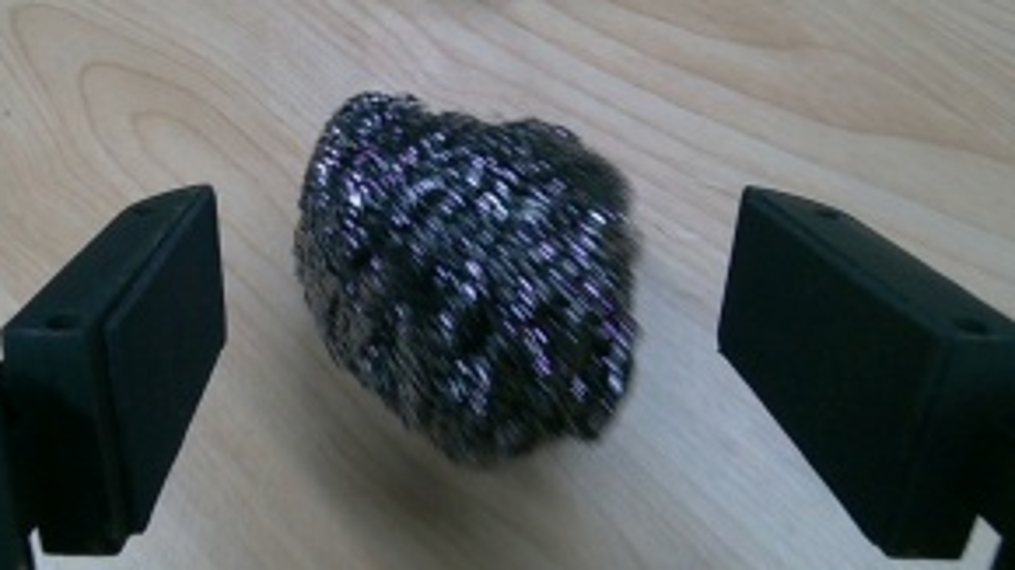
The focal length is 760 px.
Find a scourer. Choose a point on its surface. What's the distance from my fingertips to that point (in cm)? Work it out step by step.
Where the fingertips would meet: at (471, 253), depth ≈ 11.2 cm
Scourer: at (467, 246), depth ≈ 10.8 cm
Forward = object depth − fingertip depth = 10.8 − 11.2 = -0.4 cm
Right of the fingertips ≈ -0.1 cm
Down from the fingertips ≈ -0.1 cm
Total distance = √(forward² + right² + down²) = √((-0.4)² + (-0.1)² + (-0.1)²) = 0.4 cm
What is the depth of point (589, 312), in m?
0.105
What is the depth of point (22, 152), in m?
0.178
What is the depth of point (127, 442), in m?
0.067
